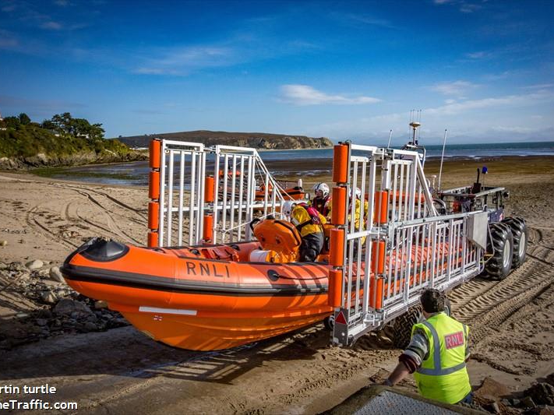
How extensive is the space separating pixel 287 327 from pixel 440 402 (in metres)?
2.88

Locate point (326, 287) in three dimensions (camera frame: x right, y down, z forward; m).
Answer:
(0.52, 0.84, 4.63)

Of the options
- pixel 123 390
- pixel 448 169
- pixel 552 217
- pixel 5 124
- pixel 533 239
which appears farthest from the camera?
pixel 5 124

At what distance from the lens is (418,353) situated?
246 cm

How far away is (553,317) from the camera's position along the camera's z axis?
5689 millimetres

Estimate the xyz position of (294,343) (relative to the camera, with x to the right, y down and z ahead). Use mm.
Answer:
(204, 1553, 5016)

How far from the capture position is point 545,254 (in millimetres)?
9022

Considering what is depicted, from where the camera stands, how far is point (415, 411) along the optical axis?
184 cm

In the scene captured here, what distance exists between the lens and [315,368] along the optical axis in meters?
4.34

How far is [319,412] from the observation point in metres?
3.56

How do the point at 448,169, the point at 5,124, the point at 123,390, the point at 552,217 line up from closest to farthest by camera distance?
the point at 123,390
the point at 552,217
the point at 448,169
the point at 5,124

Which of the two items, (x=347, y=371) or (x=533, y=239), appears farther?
(x=533, y=239)

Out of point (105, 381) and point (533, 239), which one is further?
point (533, 239)

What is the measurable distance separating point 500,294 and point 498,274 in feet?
2.03

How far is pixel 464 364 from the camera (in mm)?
2640

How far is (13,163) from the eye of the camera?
34.2m

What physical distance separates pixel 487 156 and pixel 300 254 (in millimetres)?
57616

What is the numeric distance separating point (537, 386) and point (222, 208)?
424 centimetres

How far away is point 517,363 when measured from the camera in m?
4.42

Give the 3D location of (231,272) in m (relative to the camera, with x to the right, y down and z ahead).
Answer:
(-0.42, 0.60, 4.06)

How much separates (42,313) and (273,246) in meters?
2.93

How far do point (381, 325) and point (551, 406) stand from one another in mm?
1497
